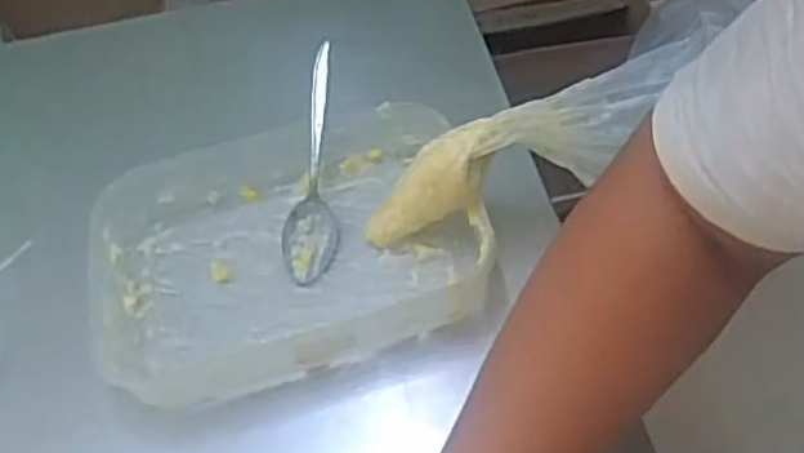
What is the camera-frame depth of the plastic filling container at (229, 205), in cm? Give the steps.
Edge pixels: (90, 330), (488, 215)
Actual size parallel to the image plane ≈ 28.6 cm
Size in the image = sqrt((488 - 90)^2 + (330 - 215)^2) = 414 px
Focal length ≈ 890 px
Distance from the camera = focal length * actual size / size in the image = 890 * 28.6 / 414 = 61.5 cm
